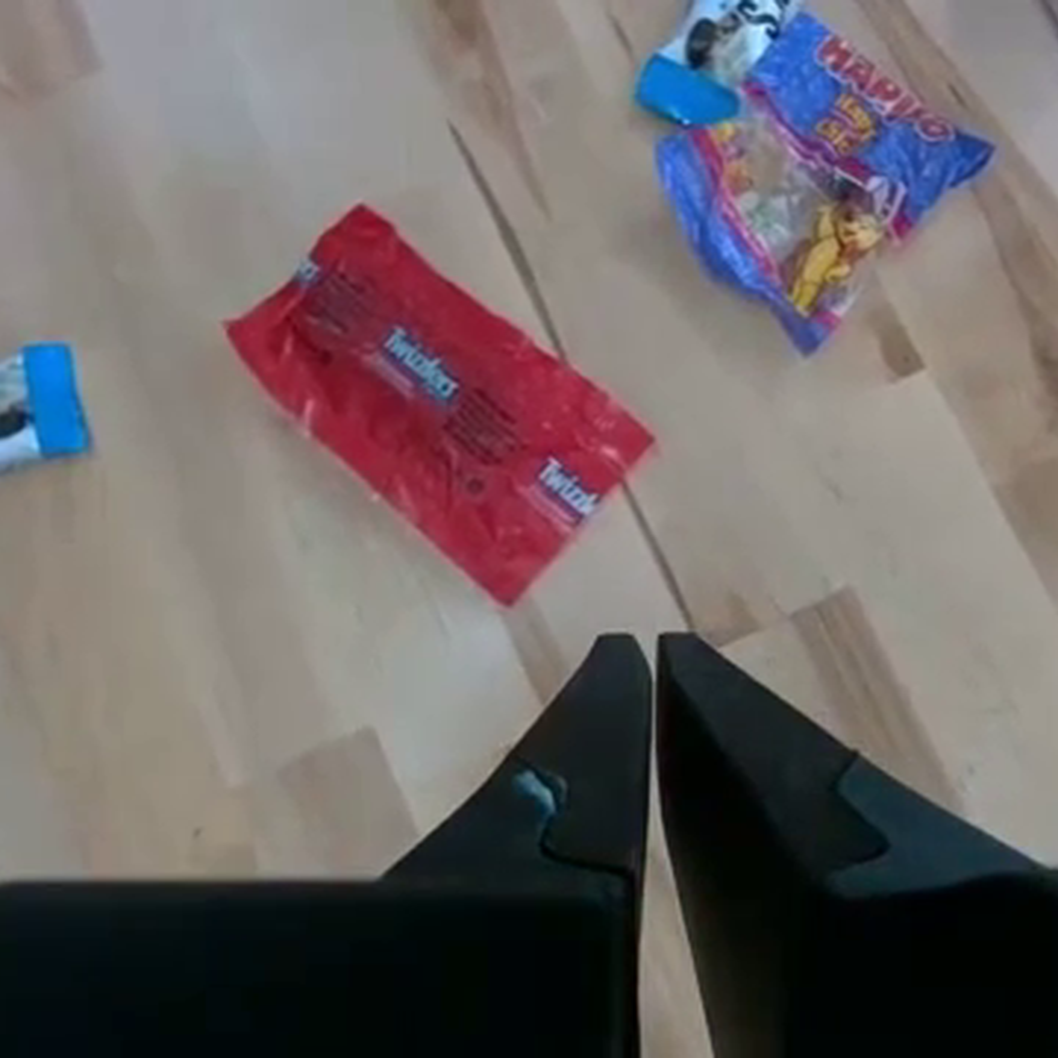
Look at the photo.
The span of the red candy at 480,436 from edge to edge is 2.3 inches.
